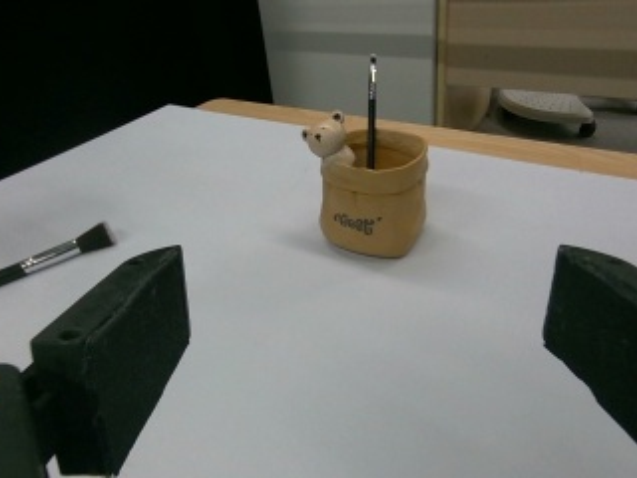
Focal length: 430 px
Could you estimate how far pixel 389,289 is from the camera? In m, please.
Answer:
around 0.302 m
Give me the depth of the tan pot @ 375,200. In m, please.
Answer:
around 0.297 m
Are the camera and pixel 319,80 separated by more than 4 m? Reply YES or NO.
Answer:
NO
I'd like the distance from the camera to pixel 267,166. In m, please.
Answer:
around 0.484 m
